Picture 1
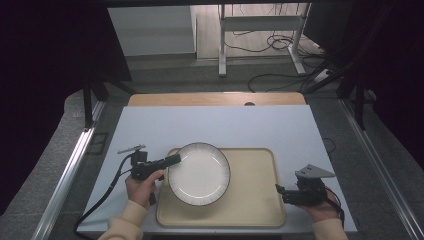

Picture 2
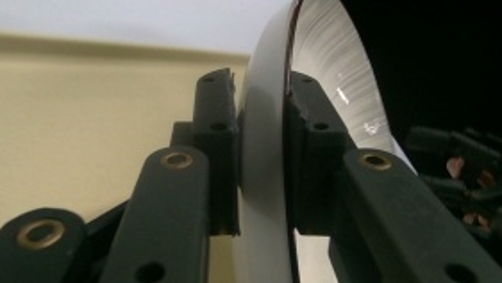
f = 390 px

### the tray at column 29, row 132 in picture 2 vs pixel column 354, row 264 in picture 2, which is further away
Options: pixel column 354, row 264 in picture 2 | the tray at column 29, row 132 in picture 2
the tray at column 29, row 132 in picture 2

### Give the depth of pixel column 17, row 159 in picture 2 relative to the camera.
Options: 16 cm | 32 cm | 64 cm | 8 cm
16 cm

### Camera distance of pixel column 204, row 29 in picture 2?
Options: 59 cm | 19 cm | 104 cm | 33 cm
33 cm

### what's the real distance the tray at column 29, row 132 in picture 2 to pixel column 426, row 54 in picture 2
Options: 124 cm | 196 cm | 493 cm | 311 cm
124 cm

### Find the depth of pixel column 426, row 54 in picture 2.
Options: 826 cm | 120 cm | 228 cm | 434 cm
120 cm

